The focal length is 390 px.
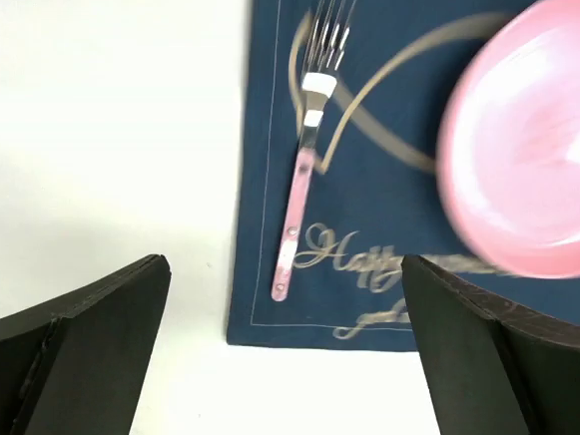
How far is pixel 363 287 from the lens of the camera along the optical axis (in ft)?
1.013

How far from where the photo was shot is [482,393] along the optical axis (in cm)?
8.4

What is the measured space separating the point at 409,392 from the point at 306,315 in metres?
0.124

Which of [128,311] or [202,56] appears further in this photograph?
[202,56]

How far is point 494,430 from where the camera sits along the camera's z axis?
8.0 cm

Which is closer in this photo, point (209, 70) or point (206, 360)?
point (209, 70)

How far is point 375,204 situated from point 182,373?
20.8 centimetres

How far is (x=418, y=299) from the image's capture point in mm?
130

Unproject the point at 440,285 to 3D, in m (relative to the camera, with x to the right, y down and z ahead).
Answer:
(0.043, 0.019, 0.109)

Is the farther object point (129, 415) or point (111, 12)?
point (111, 12)

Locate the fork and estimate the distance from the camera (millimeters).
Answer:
[301,189], 282 millimeters

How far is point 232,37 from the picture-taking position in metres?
0.255

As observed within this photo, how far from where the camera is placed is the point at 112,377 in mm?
106

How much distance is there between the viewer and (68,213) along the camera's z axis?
0.917ft

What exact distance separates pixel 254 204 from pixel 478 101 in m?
0.176

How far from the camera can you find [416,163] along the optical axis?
284 mm

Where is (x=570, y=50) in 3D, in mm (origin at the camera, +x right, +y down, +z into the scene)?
(195, -116, 265)

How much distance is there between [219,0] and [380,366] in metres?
0.305
